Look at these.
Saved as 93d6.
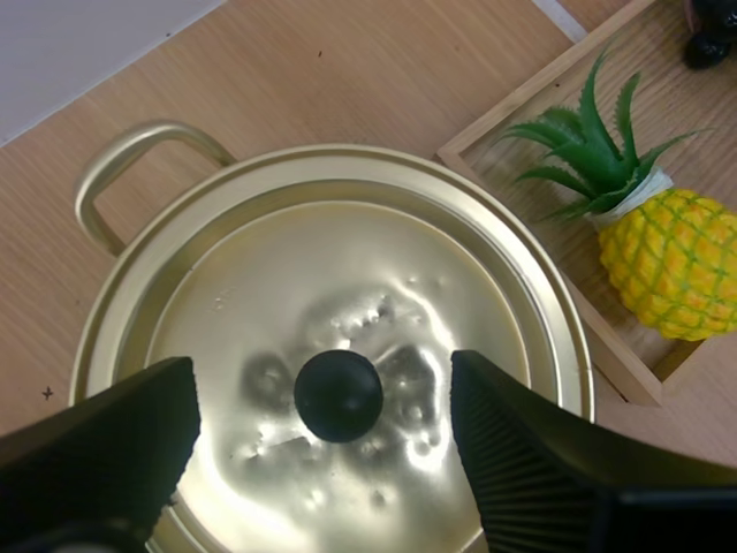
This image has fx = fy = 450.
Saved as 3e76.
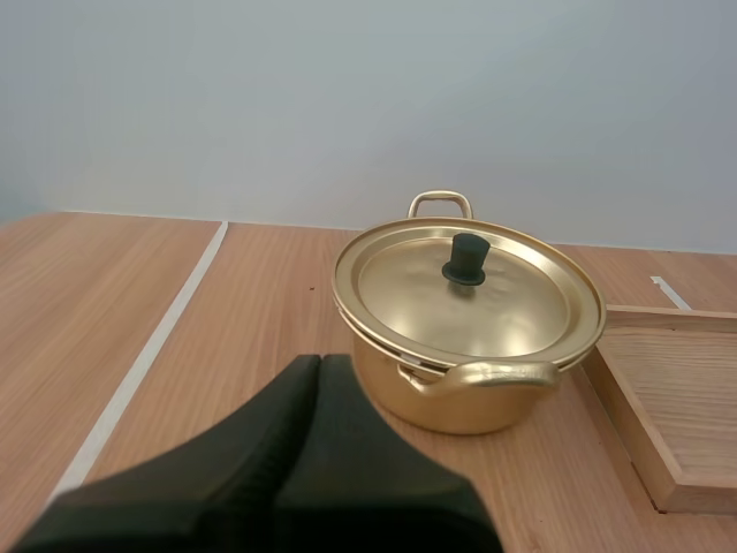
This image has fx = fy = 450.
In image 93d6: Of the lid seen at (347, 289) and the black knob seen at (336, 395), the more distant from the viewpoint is the lid.
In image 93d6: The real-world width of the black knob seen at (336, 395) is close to 2.4 cm.
